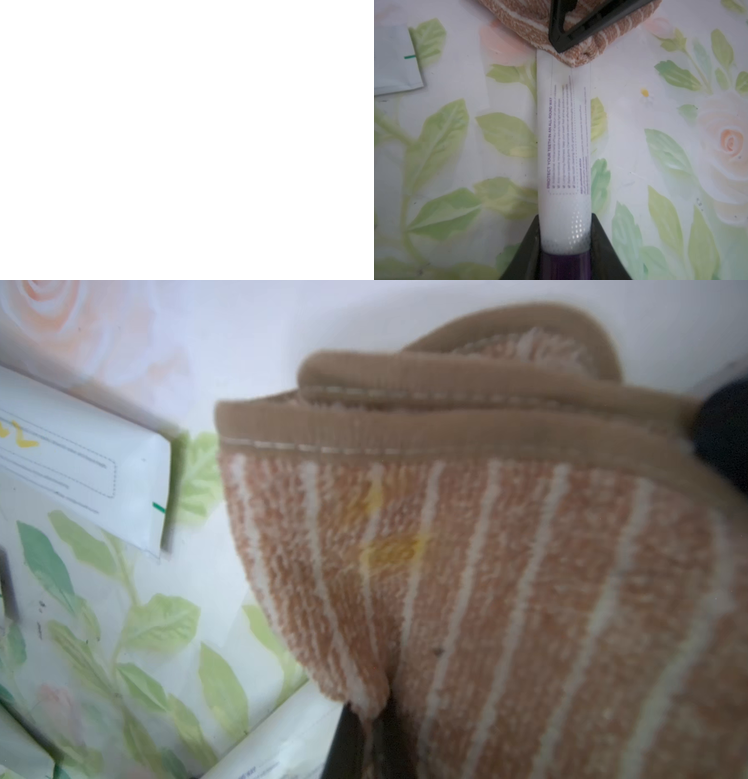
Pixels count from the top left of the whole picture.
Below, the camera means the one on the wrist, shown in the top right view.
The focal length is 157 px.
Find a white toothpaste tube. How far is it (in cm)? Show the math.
Location: (563, 145)
Opposite edges: (538, 165), (589, 165)
Span in the image = 589 - 538 = 51 px
Real span: about 3.3 cm
Distance from the camera = focal length * real span / span in the image = 157 * 3.3 / 51 = 10.2 cm
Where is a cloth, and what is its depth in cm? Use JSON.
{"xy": [577, 44], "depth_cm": 12.0}
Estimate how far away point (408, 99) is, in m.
0.10
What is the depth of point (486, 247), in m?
0.09
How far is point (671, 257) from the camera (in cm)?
10.9
